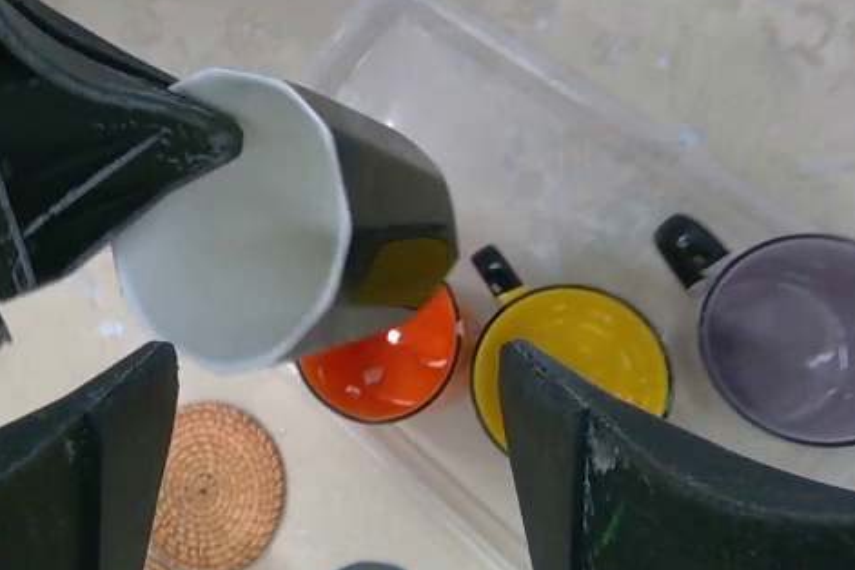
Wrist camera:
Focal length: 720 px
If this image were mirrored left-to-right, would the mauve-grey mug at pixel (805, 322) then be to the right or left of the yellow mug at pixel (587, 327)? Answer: left
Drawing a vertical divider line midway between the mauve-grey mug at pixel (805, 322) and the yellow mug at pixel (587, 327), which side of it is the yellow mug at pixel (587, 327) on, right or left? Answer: left
